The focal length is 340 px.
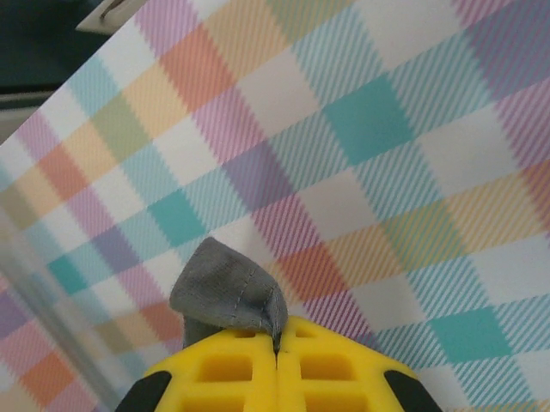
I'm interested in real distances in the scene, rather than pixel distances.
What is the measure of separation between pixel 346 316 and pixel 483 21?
17.05 inches

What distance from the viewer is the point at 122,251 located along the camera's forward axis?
65.2 centimetres

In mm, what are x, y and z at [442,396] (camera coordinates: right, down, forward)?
(279, 308, 544)

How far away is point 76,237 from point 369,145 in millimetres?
594

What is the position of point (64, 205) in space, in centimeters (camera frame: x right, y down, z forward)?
(-40.6, -0.3, 65.8)

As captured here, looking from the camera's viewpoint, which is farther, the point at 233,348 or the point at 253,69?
the point at 253,69

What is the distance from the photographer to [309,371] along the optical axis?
0.256 ft

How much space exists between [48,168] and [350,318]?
612mm

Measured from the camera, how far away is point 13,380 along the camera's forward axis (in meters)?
0.693

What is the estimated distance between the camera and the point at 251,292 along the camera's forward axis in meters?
0.083

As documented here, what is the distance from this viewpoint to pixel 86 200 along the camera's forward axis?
63.3 cm

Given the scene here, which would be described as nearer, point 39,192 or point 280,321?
point 280,321

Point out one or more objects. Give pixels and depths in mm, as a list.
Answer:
- t-shirt [228, 293]: 83 mm

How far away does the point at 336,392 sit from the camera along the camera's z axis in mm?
60

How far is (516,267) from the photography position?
0.437 meters

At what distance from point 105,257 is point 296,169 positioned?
44.5 centimetres

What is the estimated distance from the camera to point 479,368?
1.659 ft

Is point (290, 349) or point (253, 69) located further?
point (253, 69)
